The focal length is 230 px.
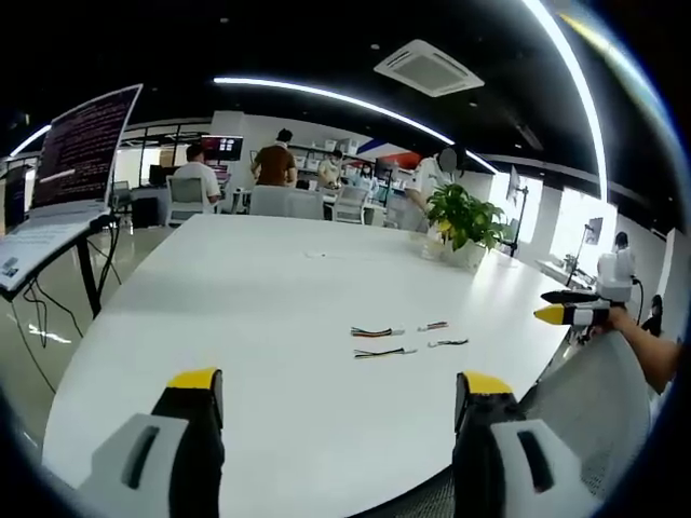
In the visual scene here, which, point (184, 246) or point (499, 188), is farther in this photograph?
point (499, 188)

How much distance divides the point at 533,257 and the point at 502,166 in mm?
2637

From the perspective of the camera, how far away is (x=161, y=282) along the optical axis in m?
0.354

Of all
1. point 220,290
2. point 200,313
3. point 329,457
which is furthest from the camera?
point 220,290

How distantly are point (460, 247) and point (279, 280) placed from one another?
27.13 inches

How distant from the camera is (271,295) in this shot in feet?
1.340

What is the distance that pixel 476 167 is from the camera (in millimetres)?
5293

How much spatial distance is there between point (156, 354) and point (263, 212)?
117.3 centimetres

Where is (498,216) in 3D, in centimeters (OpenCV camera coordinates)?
(61.8, -20.9, 73.6)

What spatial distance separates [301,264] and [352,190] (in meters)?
2.721

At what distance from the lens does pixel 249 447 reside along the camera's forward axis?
0.470ft

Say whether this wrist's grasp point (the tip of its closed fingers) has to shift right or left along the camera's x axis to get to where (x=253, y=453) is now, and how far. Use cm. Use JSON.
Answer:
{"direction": "left", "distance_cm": 7.5}

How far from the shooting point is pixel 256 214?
4.125 feet

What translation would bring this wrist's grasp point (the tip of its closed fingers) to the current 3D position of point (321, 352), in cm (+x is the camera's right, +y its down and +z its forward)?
(-2.6, 6.2, 16.8)

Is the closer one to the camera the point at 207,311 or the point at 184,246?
the point at 207,311

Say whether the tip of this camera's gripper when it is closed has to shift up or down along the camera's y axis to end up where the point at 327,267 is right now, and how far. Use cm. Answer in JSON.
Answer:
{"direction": "up", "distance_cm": 5.5}

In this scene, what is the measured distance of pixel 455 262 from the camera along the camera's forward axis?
33.47 inches

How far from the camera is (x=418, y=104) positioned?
325.9 cm

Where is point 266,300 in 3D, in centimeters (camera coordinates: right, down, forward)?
(-13.6, 5.6, 38.7)

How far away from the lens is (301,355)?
0.280 metres

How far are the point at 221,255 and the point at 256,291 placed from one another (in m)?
0.218

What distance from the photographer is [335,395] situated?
0.742 ft

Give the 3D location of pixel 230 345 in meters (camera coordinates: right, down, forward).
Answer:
(-0.148, 0.101, 0.263)

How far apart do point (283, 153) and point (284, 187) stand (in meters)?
1.284

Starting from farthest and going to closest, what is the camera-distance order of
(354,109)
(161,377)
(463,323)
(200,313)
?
(354,109) → (463,323) → (200,313) → (161,377)

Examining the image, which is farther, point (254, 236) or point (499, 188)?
point (499, 188)

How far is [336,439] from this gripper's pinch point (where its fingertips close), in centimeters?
12.1
